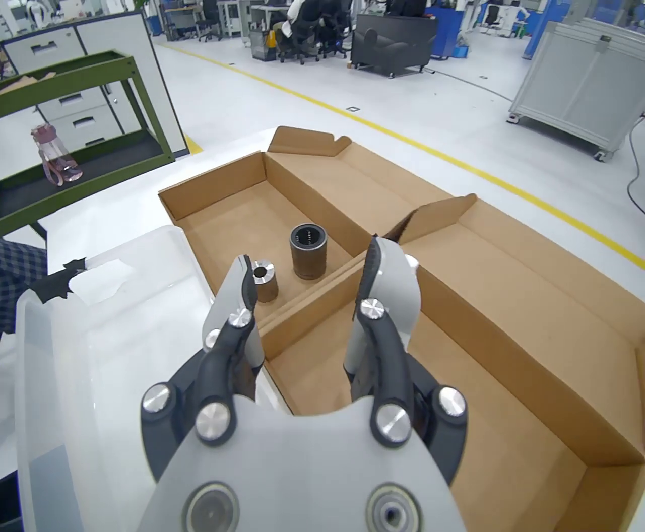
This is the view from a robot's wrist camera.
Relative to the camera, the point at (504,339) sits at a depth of 24.4 centimetres.
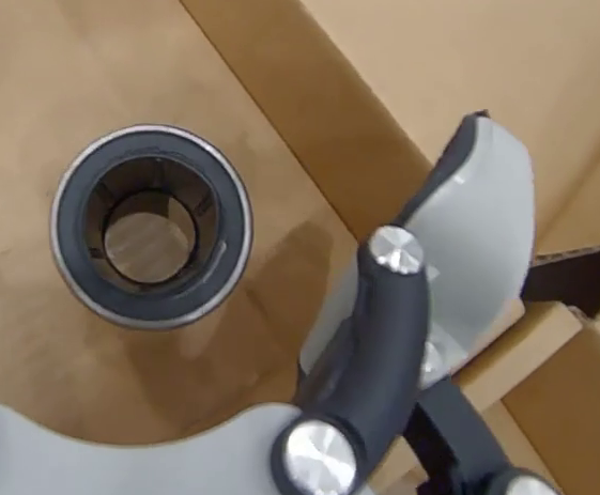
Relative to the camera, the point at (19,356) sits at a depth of 18.2 centimetres.
